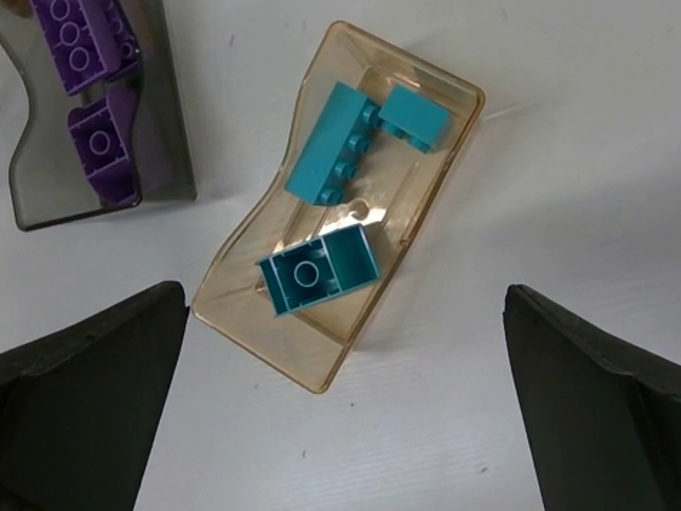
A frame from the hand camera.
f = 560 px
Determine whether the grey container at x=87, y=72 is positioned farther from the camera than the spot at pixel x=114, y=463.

yep

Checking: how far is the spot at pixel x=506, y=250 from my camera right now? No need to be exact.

30 cm

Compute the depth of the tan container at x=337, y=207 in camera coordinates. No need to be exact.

32 cm

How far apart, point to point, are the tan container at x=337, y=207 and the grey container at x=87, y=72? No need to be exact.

16 cm

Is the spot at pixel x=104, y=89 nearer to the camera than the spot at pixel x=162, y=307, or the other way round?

the spot at pixel x=162, y=307

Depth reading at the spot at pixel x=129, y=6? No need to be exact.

31 cm

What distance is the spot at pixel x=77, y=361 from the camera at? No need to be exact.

10 cm

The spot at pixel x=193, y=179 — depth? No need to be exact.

35 cm

